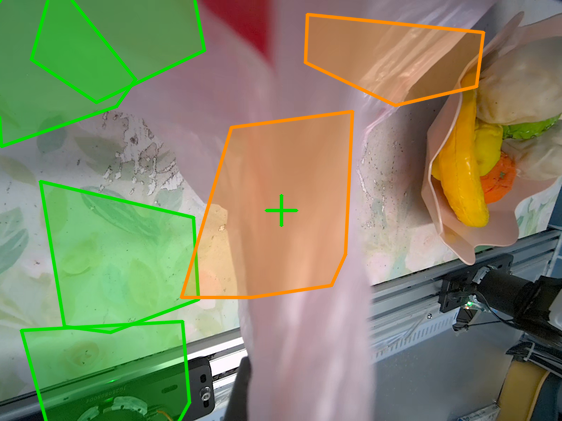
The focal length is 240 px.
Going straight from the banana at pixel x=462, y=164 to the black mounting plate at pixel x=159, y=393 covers 38.6 centimetres.
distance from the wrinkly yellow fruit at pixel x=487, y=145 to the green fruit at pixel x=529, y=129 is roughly 6.6 centimetres
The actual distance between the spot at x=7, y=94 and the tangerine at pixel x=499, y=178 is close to 48.4 centimetres.
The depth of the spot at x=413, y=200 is 35.9 centimetres.
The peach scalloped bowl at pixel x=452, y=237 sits 33.7 centimetres from the camera.
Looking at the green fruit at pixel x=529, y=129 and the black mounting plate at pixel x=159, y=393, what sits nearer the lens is the black mounting plate.
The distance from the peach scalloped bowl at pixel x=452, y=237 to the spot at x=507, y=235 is 9.8 centimetres.
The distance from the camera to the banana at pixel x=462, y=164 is 27.6 centimetres.
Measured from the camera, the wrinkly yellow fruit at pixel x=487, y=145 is 28.8 centimetres away.
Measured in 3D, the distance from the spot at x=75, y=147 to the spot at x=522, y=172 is 49.1 centimetres.
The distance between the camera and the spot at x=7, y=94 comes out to 13.8 centimetres.
